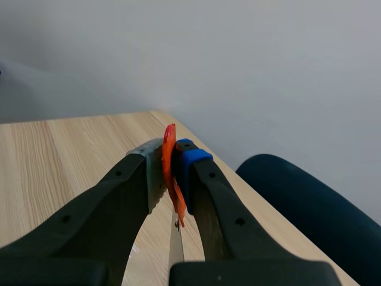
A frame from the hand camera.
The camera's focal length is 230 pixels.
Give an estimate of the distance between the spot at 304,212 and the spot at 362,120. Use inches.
Approx. 22 inches.
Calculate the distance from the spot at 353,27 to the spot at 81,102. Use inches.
Approx. 36 inches.
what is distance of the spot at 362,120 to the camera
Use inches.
Approx. 34 inches.
